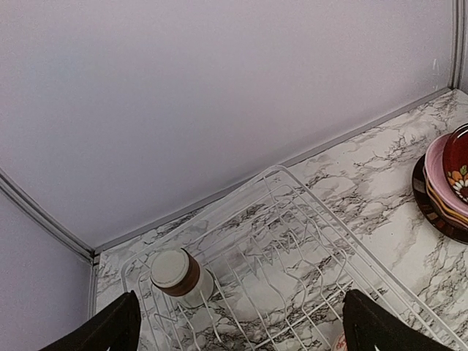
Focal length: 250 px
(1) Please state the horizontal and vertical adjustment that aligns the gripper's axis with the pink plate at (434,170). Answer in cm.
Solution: Right 32.1 centimetres and down 2.7 centimetres.
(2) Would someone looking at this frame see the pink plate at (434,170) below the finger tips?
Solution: No.
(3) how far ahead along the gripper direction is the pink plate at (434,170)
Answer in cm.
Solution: 23.6 centimetres.
